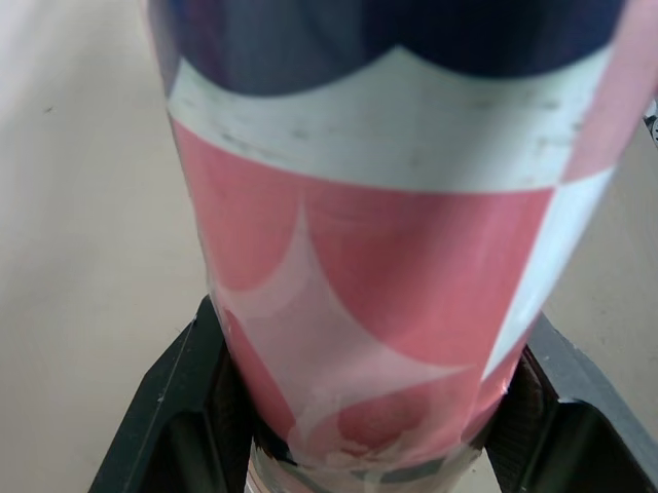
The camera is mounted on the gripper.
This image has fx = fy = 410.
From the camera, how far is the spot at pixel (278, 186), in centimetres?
5.2 centimetres
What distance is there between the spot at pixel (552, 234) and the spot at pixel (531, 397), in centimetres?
2.6 centimetres
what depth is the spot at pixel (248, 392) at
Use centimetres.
6.6 centimetres
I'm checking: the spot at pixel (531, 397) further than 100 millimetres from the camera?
no
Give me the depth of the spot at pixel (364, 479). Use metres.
0.062 metres
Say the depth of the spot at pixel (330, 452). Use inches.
2.4 inches
